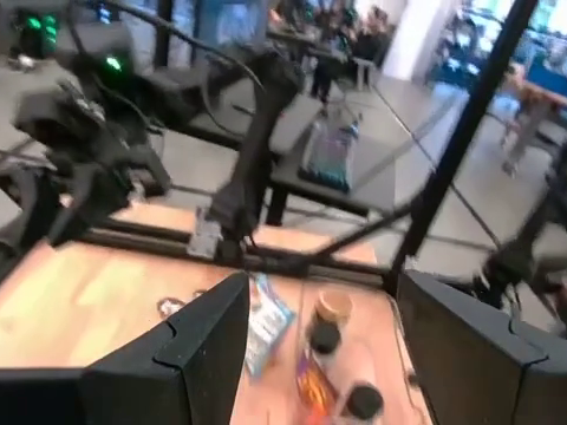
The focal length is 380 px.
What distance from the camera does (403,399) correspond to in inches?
24.28

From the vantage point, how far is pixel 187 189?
2.673m

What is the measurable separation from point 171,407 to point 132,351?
14 mm

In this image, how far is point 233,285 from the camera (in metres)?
0.095

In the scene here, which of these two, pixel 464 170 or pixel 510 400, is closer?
pixel 510 400

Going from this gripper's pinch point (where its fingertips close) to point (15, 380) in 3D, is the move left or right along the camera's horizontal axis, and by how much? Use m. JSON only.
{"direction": "left", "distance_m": 0.036}

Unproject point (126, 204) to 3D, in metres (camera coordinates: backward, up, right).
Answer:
(-0.378, 0.008, -0.155)

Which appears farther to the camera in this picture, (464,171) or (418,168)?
(464,171)

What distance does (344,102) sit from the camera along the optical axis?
15.887ft

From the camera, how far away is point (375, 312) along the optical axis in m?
0.780

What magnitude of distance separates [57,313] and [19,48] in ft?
14.342

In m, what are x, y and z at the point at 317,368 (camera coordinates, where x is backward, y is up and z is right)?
(-0.491, -0.202, 0.043)

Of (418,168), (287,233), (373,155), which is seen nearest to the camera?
(287,233)

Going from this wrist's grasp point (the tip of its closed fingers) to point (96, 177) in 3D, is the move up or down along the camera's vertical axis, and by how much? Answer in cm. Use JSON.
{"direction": "up", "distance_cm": 5.2}

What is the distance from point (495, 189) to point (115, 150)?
14.080 feet

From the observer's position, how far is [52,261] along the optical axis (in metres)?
0.697

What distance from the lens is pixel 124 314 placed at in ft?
2.085

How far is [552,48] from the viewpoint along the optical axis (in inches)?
179.82

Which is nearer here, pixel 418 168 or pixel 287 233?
pixel 287 233

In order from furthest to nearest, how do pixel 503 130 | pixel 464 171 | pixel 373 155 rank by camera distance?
pixel 503 130, pixel 464 171, pixel 373 155

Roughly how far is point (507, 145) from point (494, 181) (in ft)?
3.597

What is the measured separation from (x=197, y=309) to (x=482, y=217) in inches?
145.97

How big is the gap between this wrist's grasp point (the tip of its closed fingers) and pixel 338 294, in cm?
53.8

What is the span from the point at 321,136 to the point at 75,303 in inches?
36.37

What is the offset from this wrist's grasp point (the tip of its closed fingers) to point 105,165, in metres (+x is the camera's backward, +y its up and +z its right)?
(-0.242, 0.063, -0.174)

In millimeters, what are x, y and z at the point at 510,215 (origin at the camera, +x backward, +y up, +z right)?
(-3486, -27, 2091)

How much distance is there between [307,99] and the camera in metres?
1.538
